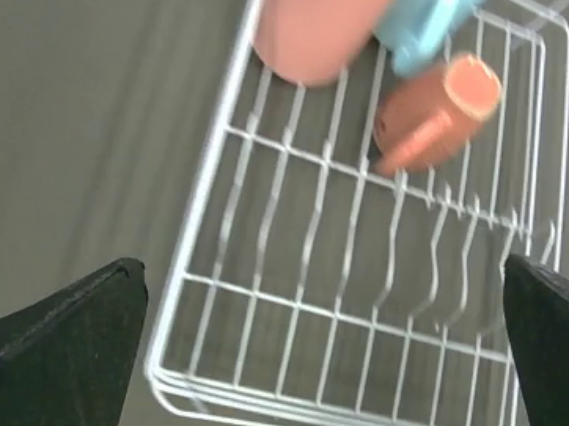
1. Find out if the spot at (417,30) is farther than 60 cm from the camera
No.
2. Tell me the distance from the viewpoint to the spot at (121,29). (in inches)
Around 17.6 in.
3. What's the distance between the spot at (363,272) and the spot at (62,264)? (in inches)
Around 8.4 in.
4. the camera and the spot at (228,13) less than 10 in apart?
No.
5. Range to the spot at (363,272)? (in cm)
Around 46.8 cm.
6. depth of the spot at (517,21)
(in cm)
Around 58.6 cm.
